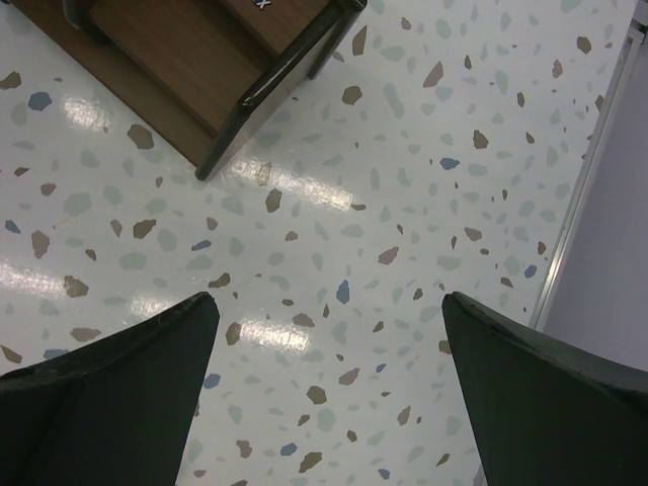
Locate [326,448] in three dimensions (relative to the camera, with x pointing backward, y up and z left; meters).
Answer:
(-0.381, -0.191, 0.005)

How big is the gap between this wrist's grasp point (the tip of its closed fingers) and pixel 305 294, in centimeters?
20.8

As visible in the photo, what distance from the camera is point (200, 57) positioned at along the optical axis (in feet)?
0.753

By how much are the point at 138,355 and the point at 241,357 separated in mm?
271

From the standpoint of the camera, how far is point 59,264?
0.304 metres

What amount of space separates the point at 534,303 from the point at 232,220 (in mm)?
319

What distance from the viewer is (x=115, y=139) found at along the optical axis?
0.303 m

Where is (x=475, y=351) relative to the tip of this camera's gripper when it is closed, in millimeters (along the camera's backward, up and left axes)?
(33, -12, -43)

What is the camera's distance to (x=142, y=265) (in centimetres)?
31.9

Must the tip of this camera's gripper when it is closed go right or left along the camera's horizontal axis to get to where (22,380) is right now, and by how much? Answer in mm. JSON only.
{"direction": "left", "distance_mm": 51}

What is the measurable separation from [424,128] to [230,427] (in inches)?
12.69

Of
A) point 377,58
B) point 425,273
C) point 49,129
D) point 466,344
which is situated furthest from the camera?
point 425,273

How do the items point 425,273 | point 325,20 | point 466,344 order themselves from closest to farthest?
point 466,344 → point 325,20 → point 425,273

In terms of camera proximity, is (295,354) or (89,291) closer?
(89,291)

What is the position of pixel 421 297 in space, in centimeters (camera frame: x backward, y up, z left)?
(-38.4, -4.6, -8.6)

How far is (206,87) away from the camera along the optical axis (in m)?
0.233

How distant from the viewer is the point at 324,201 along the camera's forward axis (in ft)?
1.144

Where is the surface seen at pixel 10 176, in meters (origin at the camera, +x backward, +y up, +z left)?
(-0.289, 0.053, 0.236)

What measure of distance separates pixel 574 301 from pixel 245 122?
1.342 feet

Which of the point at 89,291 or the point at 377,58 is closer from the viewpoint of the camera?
the point at 89,291

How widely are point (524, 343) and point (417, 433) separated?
0.357m

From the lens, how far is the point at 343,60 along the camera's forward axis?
0.336 meters

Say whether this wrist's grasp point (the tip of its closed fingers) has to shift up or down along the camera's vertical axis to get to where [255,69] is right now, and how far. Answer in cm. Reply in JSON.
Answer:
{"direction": "up", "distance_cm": 12.5}

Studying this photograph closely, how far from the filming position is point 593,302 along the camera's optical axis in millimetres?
417

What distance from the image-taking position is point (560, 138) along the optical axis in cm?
39.9

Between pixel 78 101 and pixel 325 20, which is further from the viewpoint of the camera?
pixel 78 101

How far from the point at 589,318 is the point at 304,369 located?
30.3 cm
